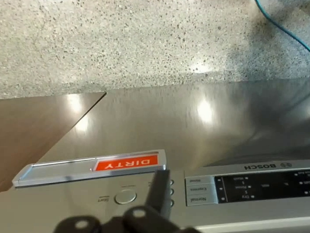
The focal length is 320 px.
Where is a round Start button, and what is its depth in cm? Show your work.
Location: (125, 197)
Edges: (114, 200), (135, 193)
Apparent size = √((135 - 114)² + (200 - 193)²) = 22 px
Actual size ≈ 2.2 cm
Depth = focal length · actual size / apparent size = 320 · 2.2 / 22 = 32.0 cm
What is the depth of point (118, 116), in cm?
65.8
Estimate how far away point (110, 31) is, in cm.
97.0
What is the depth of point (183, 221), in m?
0.281
